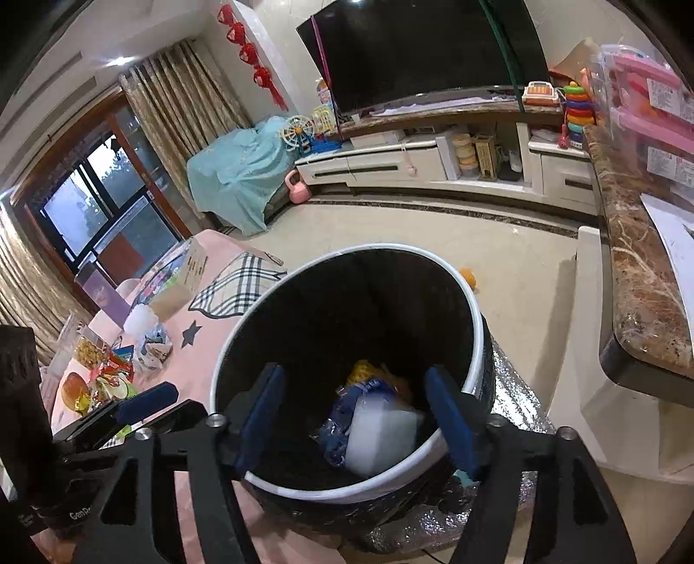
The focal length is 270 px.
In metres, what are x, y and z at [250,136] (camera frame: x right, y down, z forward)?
(-0.853, -1.338, 1.795)

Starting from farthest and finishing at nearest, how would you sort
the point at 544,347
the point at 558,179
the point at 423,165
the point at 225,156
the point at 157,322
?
the point at 225,156 > the point at 423,165 > the point at 558,179 > the point at 544,347 > the point at 157,322

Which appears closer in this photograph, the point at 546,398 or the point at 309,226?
the point at 546,398

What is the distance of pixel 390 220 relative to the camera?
1260 millimetres

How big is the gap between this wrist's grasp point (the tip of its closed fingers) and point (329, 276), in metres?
0.134

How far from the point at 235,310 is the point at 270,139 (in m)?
1.837

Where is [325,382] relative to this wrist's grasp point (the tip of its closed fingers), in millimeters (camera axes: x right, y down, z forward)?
(-32, 58, 157)

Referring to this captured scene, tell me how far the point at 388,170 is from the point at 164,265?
3.763ft

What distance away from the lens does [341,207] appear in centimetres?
158.1

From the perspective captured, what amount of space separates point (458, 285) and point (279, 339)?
17.3 cm

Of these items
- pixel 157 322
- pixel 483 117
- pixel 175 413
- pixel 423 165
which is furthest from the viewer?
pixel 423 165

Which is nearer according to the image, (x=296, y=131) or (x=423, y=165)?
(x=423, y=165)

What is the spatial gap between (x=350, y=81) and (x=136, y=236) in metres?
3.580

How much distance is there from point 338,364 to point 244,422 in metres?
0.225

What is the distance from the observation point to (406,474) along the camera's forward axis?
0.097m

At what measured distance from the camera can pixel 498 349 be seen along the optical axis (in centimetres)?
43.1

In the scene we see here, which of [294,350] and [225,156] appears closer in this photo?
[294,350]

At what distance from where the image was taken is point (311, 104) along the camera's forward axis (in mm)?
1613

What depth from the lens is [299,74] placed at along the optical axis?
4.696ft

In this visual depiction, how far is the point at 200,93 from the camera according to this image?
1.740 m

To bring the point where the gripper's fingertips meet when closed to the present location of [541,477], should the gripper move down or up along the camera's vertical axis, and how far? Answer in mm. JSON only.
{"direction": "down", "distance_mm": 21}

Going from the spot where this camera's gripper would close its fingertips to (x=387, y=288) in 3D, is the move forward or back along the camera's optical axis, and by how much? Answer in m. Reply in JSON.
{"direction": "forward", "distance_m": 0.113}

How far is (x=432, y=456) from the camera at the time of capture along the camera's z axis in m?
0.101

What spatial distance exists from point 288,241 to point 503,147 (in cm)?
128.8

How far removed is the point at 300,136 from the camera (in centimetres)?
162.2

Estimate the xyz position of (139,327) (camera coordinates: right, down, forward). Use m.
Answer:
(-0.326, 0.046, 0.308)

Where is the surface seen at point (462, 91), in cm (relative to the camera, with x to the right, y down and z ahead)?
(47.8, -90.1, 83.2)
